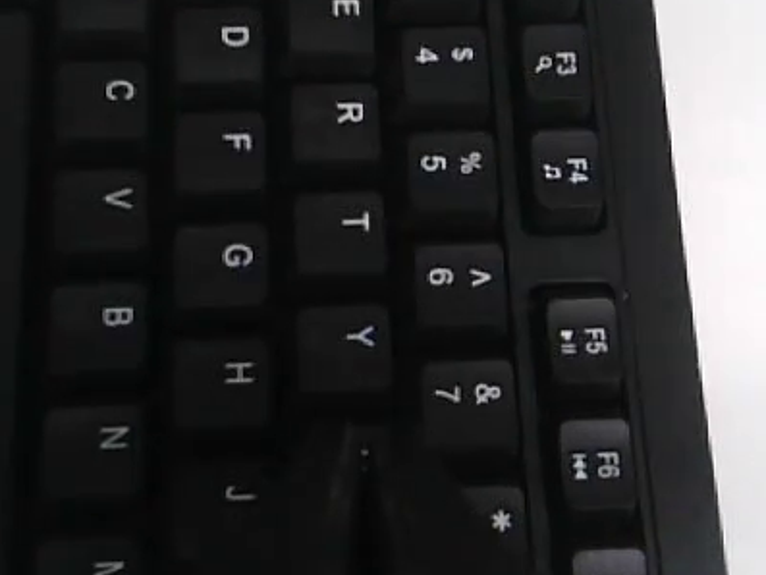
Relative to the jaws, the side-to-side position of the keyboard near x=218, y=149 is 2.3 cm to the left.
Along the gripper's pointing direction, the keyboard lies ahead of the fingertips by 5.3 cm.
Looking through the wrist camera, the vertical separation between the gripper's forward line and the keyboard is 3.8 cm up.
